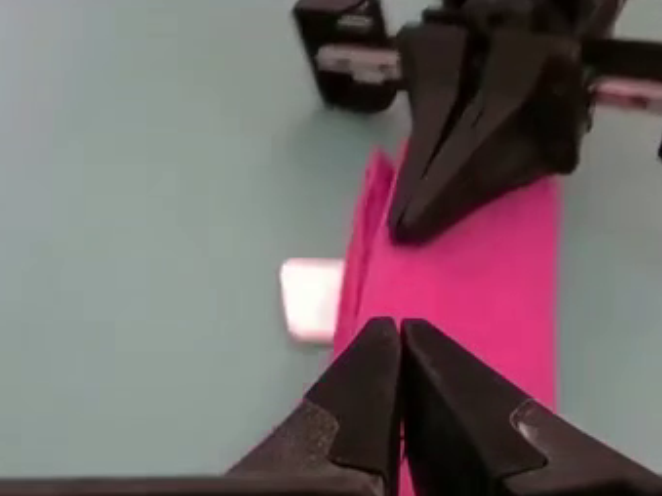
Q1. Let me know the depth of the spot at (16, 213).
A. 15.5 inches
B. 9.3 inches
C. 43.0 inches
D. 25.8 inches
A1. B

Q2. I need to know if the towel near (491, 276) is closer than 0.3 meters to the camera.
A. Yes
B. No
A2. A

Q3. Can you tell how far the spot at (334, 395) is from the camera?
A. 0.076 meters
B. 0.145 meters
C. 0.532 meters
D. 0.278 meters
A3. A

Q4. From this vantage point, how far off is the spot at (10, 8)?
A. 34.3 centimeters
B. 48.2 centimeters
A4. A

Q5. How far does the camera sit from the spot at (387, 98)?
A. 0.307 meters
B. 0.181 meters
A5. A

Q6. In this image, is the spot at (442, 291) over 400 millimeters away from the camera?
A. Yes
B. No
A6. B

